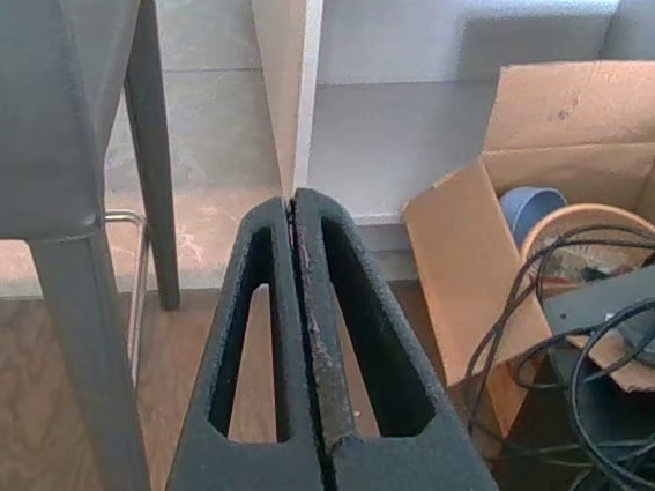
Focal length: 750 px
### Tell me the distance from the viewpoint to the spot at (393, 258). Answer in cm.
111.0 cm

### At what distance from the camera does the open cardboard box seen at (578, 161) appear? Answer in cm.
99.4 cm

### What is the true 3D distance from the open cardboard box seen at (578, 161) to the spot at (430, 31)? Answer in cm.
35.1 cm

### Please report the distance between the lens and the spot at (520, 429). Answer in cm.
79.7 cm

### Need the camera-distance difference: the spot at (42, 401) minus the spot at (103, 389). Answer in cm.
42.3 cm

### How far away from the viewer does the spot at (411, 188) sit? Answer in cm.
106.5 cm

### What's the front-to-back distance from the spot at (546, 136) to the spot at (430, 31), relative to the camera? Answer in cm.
24.3 cm

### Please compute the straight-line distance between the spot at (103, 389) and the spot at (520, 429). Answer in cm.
48.4 cm

